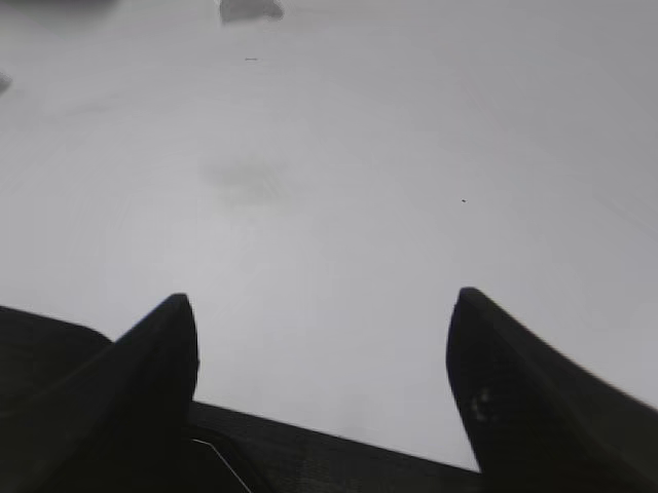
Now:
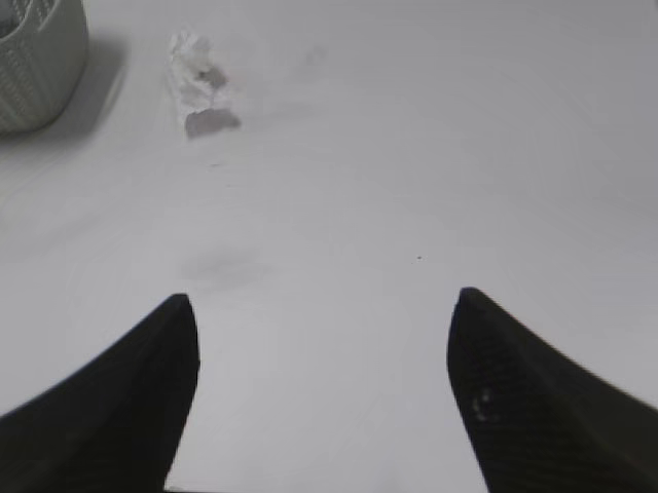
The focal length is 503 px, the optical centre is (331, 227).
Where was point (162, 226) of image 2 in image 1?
[185, 121]
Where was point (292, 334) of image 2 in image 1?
[309, 263]
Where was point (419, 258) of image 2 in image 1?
[458, 203]
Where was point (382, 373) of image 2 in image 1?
[397, 319]
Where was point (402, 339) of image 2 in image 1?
[424, 287]
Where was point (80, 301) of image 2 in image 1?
[91, 190]
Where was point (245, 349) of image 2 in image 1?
[258, 270]
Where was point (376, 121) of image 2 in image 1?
[438, 35]
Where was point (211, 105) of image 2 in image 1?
out of view
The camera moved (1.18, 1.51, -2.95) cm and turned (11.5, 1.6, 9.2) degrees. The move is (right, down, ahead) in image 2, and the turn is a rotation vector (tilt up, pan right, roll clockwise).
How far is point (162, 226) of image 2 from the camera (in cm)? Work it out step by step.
In image 1: (185, 121)
Lens distortion: small
With the camera's turn undone = (185, 121) rotated by (-11.5, -1.6, -9.2) degrees = (165, 248)
Disparity in y = 248 - 226 = 22 px
Pixels from centre = 248 - 227 = 21 px
Depth = (focal length * move down - pixels from centre * move ahead) / disparity = (503 * 1.51 - 21 * (-2.95)) / 22 = (759.53 - (-61.95)) / 22 = 821.48 / 22 = 37.3 cm
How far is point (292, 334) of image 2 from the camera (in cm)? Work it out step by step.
In image 1: (309, 263)
Lens distortion: small
With the camera's turn undone = (309, 263) rotated by (-11.5, -1.6, -9.2) degrees = (308, 371)
Disparity in y = 371 - 334 = 37 px
Pixels from centre = 371 - 227 = 144 px
Depth = (focal length * move down - pixels from centre * move ahead) / disparity = (503 * 1.51 - 144 * (-2.95)) / 37 = (759.53 - (-424.8)) / 37 = 1184.33 / 37 = 32.0 cm
